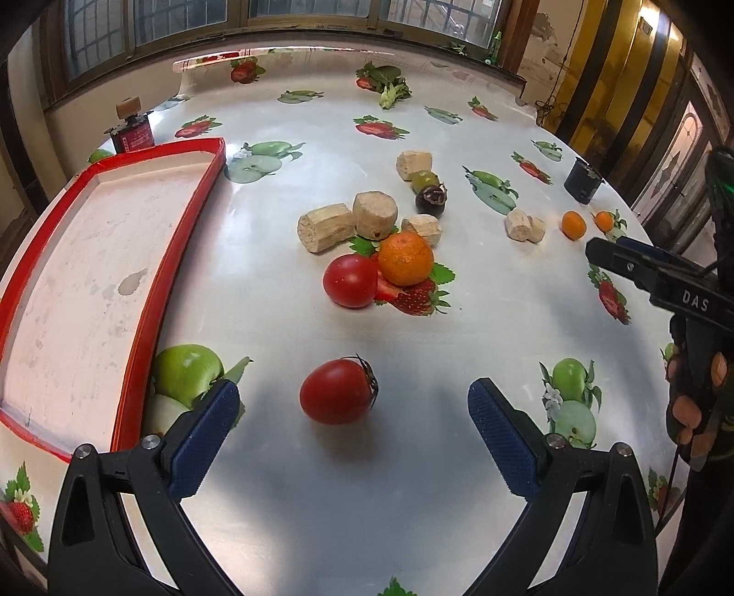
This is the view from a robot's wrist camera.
If the tomato @ 350,276 tows the green fruit @ 184,371 behind it, which way is the pair heading in the image, left or right?
Right
Would moving the green fruit @ 184,371 a bit to the right, as the camera sees it, bring it sideways closer to the tomato @ 350,276?
Yes
